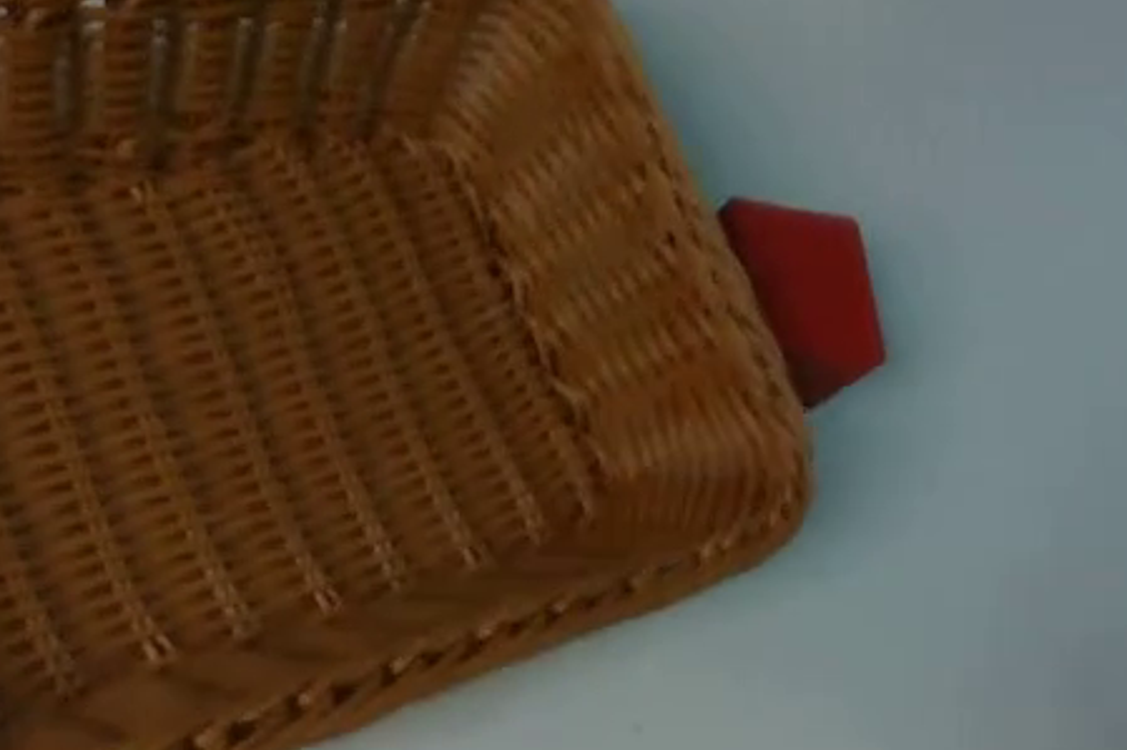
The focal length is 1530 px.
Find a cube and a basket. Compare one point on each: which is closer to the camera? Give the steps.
Cube: pixel (804, 297), depth ≈ 48.9 cm
Basket: pixel (229, 711), depth ≈ 34.0 cm
Depths: 34.0 < 48.9
Closer to the camera: basket
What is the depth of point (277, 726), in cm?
34.5
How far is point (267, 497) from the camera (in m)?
0.43
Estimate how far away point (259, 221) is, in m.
0.47
